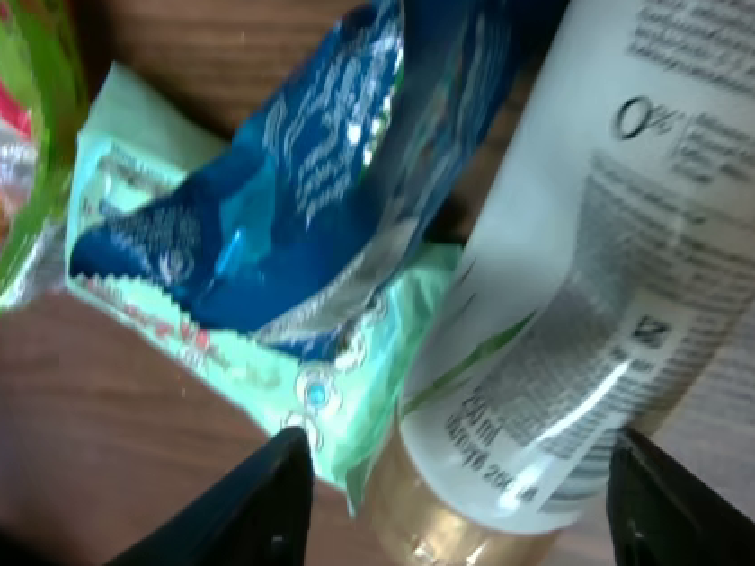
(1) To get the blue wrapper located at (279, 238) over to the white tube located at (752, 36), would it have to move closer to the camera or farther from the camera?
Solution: closer
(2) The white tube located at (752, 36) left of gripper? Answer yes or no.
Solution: no
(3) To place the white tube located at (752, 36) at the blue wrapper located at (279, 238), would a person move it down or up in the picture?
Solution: down
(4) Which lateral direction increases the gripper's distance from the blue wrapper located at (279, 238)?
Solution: right
